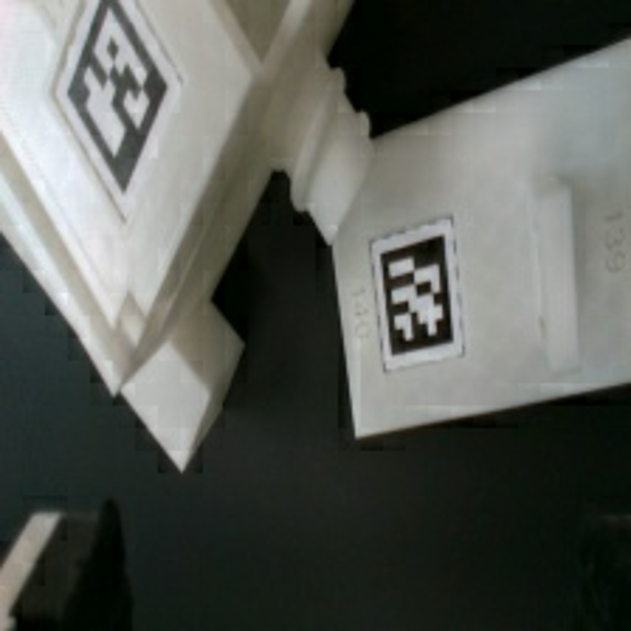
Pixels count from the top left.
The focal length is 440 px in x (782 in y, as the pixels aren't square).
Input: Depth comparison between point <254, 426> and point <457, 38>: which is farther?
Output: point <254, 426>
Input: Find the depth of point <218, 235>. I need it in mm.
Output: 135mm
Input: Work out how far point <553, 463> is from the camera's viewpoint. I need it in mm.
Output: 152mm
Input: Estimate the distance from the camera to point <418, 418>. I need it in mm.
Output: 148mm
Input: At what distance from the camera does point <483, 181> appear (mm)?
Output: 133mm
Input: From where this photo was taken, how far away is point <607, 291> (mm)?
Output: 130mm
Input: Please estimate how far point <483, 181> lies from point <457, 38>. I need it in mm.
Output: 27mm
